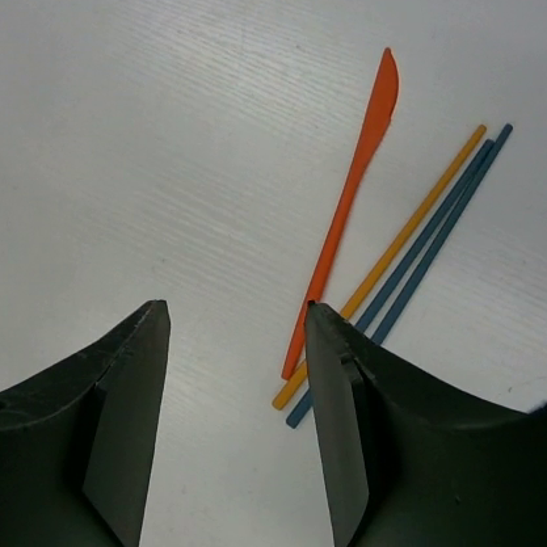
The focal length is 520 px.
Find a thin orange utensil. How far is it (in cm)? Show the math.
Position in the image: (386, 88)
Edge pixels: (293, 373), (394, 63)
Apparent span = √((394 - 293)² + (373 - 63)²) = 326 px
Real span ≈ 17.8 cm
Distance = focal length × real span / apparent span = 520 × 17.8 / 326 = 28.4 cm
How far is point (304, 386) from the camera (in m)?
0.288
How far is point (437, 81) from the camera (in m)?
0.270
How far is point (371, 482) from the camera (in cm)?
7.4
